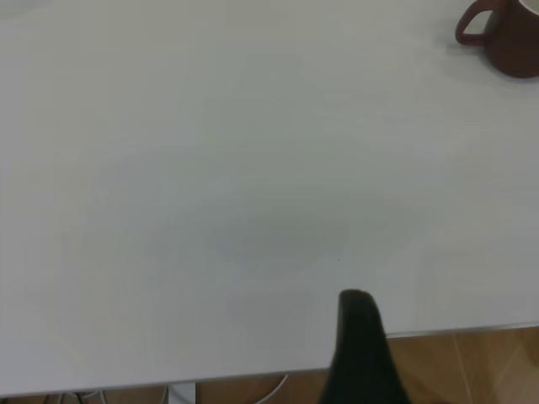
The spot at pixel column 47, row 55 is 0.000m above the table.
